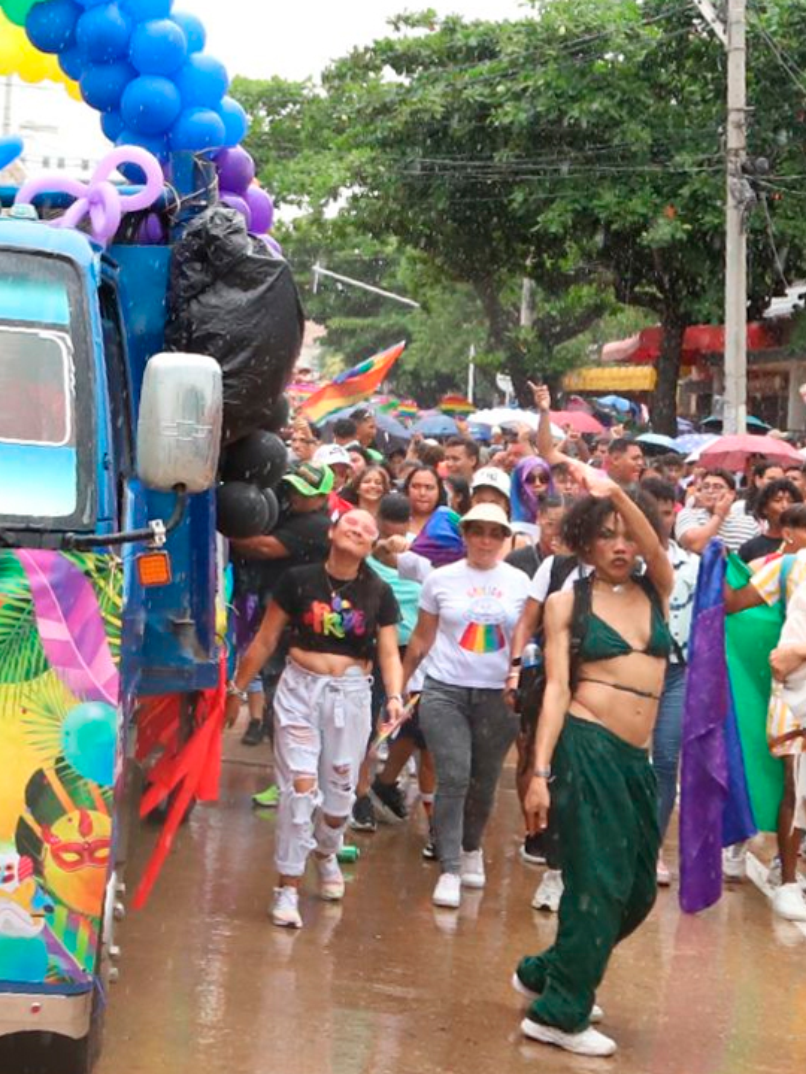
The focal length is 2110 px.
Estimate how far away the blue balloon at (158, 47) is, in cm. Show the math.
Opposite edges: (128, 47), (188, 47)
Actual size ≈ 22.2 cm
Size in pixels = 188 - 128 = 60 px
Distance = focal length × actual size / size in pixels = 2110 × 22.2 / 60 = 780.7 cm
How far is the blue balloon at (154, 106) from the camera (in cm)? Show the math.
Opposite edges: (119, 106), (181, 106)
Actual size ≈ 23.3 cm
Size in pixels = 181 - 119 = 62 px
Distance = focal length × actual size / size in pixels = 2110 × 23.3 / 62 = 793.0 cm
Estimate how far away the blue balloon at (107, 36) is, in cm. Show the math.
Opposite edges: (104, 4), (104, 63)
Actual size ≈ 22.5 cm
Size in pixels = 63 - 4 = 59 px
Distance = focal length × actual size / size in pixels = 2110 × 22.5 / 59 = 804.7 cm
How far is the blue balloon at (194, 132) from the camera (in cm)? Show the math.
Opposite edges: (170, 132), (227, 132)
Actual size ≈ 21.2 cm
Size in pixels = 227 - 170 = 57 px
Distance = focal length × actual size / size in pixels = 2110 × 21.2 / 57 = 784.8 cm
